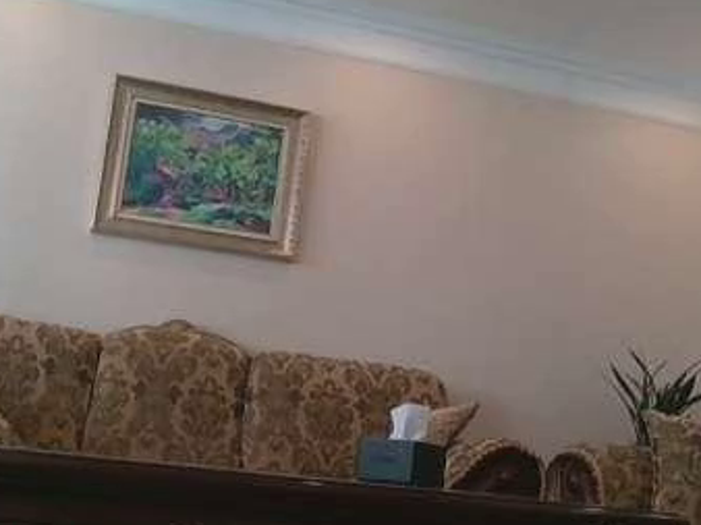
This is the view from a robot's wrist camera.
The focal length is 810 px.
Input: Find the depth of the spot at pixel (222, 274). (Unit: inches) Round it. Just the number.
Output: 127
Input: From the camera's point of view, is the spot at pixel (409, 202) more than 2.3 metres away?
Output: yes
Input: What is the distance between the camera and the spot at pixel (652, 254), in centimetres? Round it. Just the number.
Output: 368
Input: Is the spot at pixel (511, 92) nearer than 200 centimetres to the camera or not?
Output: no
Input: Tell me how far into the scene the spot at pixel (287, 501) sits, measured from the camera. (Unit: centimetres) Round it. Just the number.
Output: 104
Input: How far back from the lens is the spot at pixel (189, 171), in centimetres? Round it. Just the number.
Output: 330
